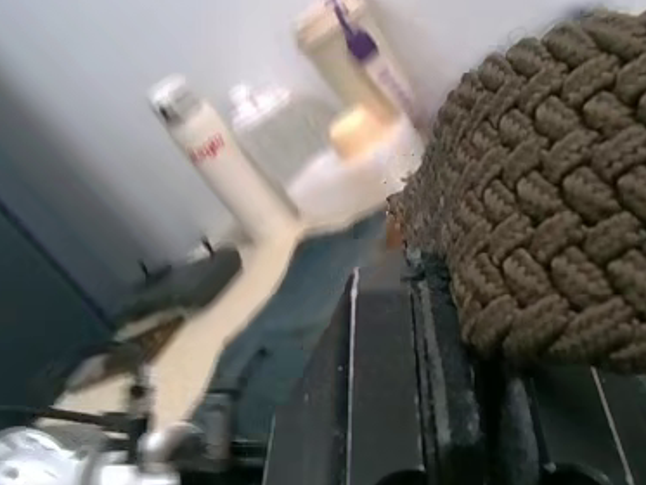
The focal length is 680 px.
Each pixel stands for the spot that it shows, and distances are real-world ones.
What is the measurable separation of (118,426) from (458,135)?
30.7cm

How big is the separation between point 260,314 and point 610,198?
72.0cm

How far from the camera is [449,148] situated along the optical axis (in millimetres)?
76

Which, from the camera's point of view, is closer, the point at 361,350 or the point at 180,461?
the point at 361,350

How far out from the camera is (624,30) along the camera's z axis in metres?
0.06

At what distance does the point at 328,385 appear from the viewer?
0.223ft

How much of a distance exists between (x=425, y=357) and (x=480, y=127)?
25mm

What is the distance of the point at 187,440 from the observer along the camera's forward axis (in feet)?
1.09

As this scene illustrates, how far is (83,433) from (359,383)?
0.31 m

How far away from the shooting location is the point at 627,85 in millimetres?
61

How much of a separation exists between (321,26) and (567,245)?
72.2 centimetres

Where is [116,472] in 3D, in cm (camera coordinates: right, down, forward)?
(-9.2, 10.3, 31.7)

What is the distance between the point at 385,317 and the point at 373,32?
694 millimetres

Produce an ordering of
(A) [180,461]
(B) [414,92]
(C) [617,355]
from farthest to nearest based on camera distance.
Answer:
(B) [414,92]
(A) [180,461]
(C) [617,355]

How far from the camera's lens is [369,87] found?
0.72m

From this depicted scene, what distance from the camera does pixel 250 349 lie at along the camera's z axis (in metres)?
0.69

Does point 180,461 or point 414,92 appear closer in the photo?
point 180,461

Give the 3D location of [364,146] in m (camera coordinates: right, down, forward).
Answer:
(0.047, -0.106, 0.750)

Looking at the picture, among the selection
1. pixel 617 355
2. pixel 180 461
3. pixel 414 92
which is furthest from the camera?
pixel 414 92

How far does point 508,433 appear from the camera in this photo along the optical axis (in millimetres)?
63

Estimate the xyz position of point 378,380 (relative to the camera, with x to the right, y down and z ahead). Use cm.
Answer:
(0.5, 1.3, 6.4)

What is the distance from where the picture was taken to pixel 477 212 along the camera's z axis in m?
0.07
